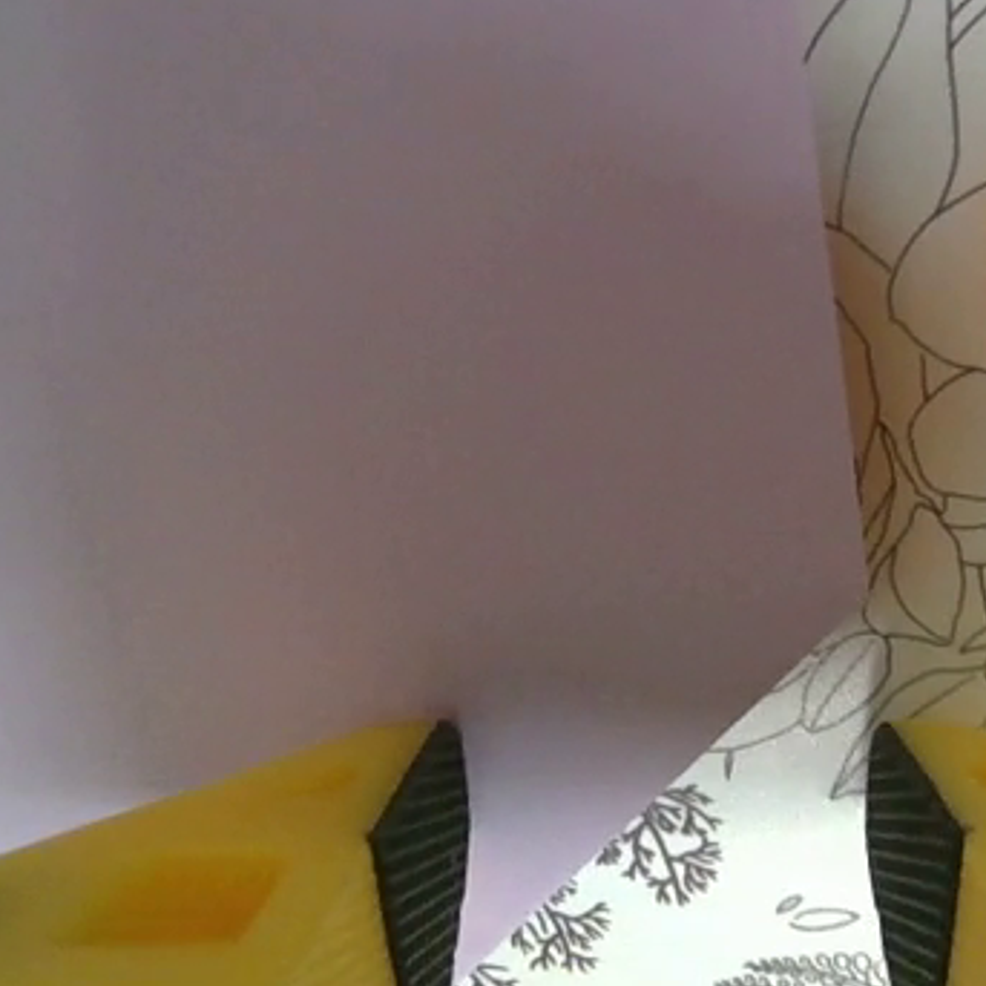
* **hand lateral shift for the lilac paper @ (x=277, y=288):** Left: 3 cm.
* **Cam-frame gripper up/down to face the lilac paper @ (x=277, y=288):** Up.
